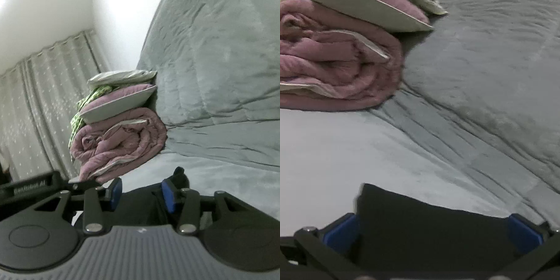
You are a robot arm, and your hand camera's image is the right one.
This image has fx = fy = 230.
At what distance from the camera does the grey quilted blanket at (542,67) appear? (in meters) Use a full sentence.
Measured from the camera, the grey quilted blanket at (542,67) is 0.450 m away.
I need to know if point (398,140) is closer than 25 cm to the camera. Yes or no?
No.
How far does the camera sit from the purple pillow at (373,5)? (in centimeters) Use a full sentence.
Relative to the camera, the purple pillow at (373,5) sits at a depth of 53.4 cm.
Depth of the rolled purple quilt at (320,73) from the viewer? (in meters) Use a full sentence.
The camera is separated from the rolled purple quilt at (320,73) by 0.545 m.
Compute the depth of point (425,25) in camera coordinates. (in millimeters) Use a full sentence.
The z-distance from the camera to point (425,25) is 668 mm.
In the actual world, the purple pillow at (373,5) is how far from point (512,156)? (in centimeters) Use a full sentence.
Point (512,156) lies at a distance from the purple pillow at (373,5) of about 51.1 cm.
